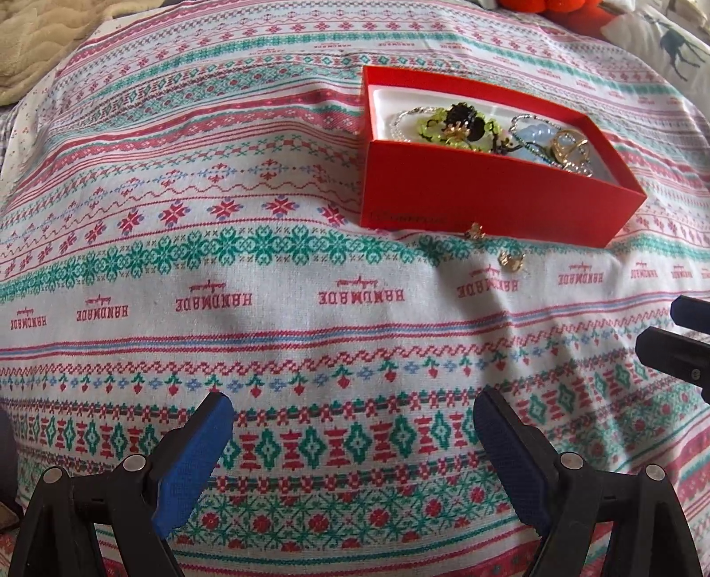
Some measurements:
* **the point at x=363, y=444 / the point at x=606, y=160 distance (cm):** 24.4
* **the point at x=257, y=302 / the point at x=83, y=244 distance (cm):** 12.6
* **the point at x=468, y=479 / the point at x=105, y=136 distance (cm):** 36.6
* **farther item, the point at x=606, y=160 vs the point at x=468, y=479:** point at x=606, y=160
